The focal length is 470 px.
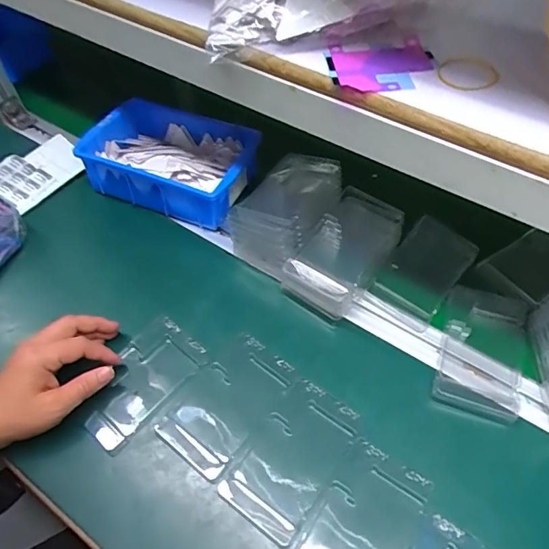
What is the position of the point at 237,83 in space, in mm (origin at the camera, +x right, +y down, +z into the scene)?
(-31, -157, 387)

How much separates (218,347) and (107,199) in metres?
0.256

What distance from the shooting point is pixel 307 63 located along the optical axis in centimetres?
36.7

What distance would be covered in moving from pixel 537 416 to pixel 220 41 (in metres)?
0.424

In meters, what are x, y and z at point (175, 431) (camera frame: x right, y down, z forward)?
(-0.088, 0.139, 0.416)

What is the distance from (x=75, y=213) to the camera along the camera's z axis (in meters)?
0.587

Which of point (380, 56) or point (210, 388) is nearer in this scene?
point (380, 56)

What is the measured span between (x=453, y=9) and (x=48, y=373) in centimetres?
44.4

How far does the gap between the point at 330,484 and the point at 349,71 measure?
332 mm

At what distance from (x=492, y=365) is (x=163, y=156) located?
43.6 cm

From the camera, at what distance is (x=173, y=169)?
1.830 feet

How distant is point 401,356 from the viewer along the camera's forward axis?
46.1 centimetres

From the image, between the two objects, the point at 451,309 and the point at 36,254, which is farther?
the point at 36,254

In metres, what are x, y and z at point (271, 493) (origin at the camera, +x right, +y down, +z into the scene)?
(-0.003, 0.182, 0.391)

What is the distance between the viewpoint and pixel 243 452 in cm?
41.2

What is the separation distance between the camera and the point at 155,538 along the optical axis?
1.248 feet

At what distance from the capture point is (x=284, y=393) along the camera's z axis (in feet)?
1.434

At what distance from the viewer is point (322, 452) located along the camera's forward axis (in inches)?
16.01

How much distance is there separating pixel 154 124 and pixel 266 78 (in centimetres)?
28.1

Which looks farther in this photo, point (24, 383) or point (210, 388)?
point (210, 388)

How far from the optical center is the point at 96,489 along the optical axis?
1.314ft

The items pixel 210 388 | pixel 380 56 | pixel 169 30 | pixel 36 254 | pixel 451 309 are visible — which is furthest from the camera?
pixel 36 254

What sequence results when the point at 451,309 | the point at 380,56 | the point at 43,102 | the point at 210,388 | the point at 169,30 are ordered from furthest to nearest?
1. the point at 43,102
2. the point at 451,309
3. the point at 210,388
4. the point at 169,30
5. the point at 380,56
